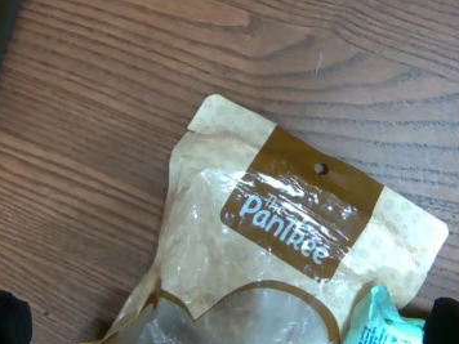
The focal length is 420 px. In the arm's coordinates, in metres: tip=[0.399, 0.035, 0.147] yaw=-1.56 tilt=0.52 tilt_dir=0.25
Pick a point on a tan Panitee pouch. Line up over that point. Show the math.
Tan Panitee pouch: pixel (289, 232)
Spot straight below the gripper: (253, 242)
Gap right in the picture ≈ 0.019 m
Gap up in the picture ≈ 0.006 m
Picture right, in the arm's axes = (cos(yaw), sin(yaw)) = (cos(-1.56), sin(-1.56)) = (0.011, -1.000)
Picture up, in the arm's axes = (-sin(yaw), cos(yaw)) = (1.000, 0.011)
Move = gap right × picture right + gap up × picture up = 0.019 × (0.011, -1.000) + 0.006 × (1.000, 0.011) = (0.006, -0.019) m
Target = tip + move = (0.399, 0.035) + (0.006, -0.019) = (0.405, 0.016) m
Distance to move = √(0.006² + (-0.019)²) = 0.01992 m
Lined up to begin with (within 0.02 m)? 0.01992 < 0.02, so yes
